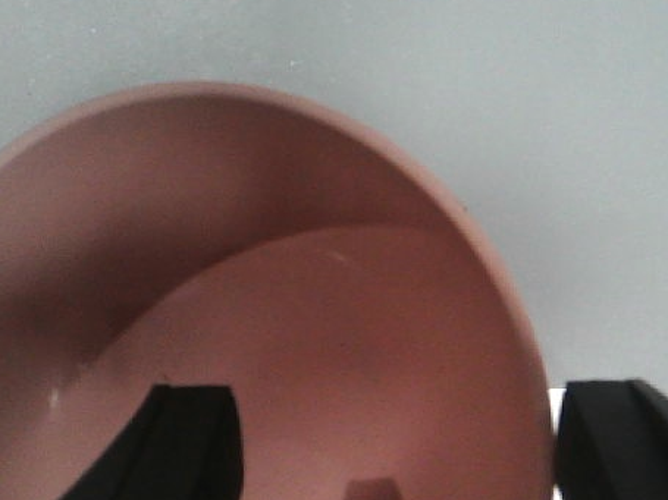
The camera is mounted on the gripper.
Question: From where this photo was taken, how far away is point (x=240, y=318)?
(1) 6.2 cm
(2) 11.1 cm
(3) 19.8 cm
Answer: (3)

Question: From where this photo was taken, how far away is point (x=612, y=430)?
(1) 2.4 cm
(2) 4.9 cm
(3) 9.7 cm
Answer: (3)

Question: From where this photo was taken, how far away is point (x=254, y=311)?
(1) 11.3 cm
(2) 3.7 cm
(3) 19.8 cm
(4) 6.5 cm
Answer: (3)

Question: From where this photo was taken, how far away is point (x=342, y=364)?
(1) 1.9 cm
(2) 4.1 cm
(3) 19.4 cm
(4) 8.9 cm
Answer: (3)

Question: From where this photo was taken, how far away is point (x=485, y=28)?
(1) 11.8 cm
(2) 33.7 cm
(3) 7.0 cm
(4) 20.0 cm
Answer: (4)

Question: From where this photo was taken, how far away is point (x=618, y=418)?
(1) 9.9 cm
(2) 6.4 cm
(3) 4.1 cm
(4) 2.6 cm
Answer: (1)

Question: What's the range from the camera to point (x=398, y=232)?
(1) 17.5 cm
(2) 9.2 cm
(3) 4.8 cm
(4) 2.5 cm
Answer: (1)

